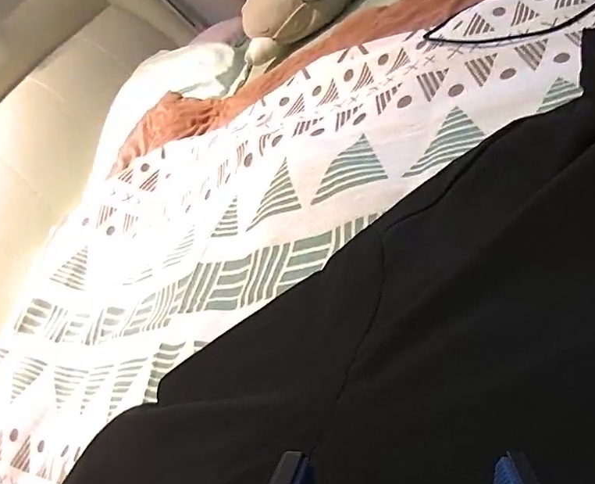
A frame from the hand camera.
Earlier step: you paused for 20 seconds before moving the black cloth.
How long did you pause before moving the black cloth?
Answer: I paused for 20 seconds.
Compared with the spot at x=119, y=95, is the patterned bed cover at x=237, y=227 farther from the camera? (yes/no)
Answer: No.
what is the distance from camera to the spot at x=430, y=193 minus the distance to the spot at x=564, y=387
No need to be exact. Don't use digits.
Answer: Thirteen centimetres.
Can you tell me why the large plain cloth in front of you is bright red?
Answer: The large plain cloth isn't red; it is black.
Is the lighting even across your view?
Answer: No, the left side is so bright that parts of the white fabric are washed out, while the lower right is dark.
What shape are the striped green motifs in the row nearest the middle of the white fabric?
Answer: They are mostly triangles filled with stripes.
